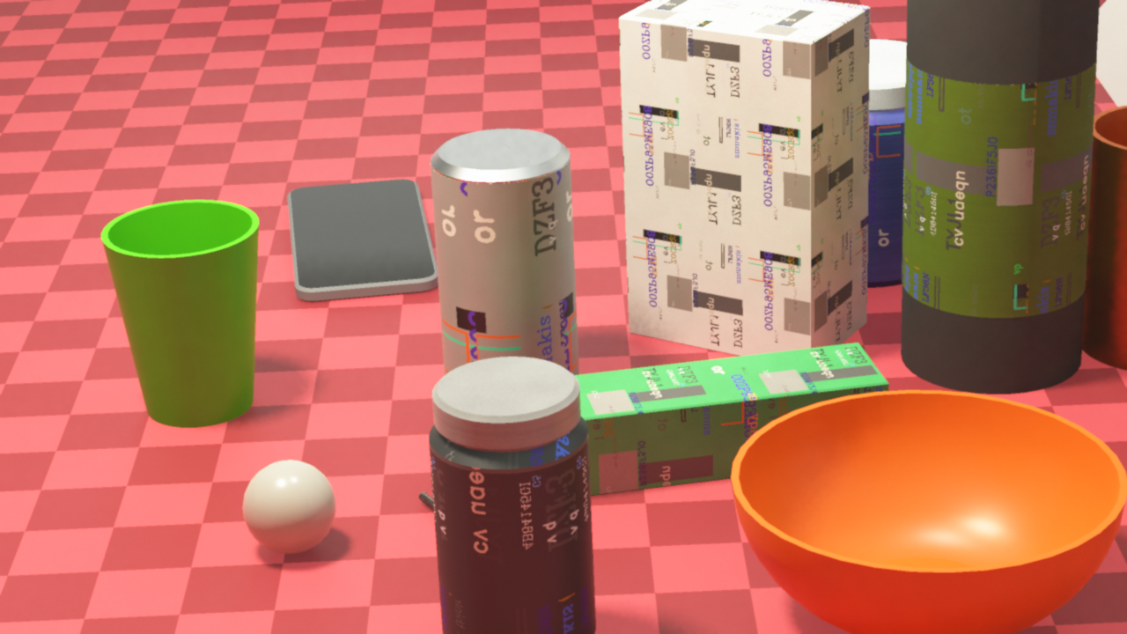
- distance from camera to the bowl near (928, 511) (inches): 39.8
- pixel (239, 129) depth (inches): 60.9
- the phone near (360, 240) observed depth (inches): 52.6
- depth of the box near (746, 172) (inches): 45.3
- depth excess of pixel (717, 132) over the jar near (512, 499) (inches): 10.1
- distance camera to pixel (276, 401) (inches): 46.0
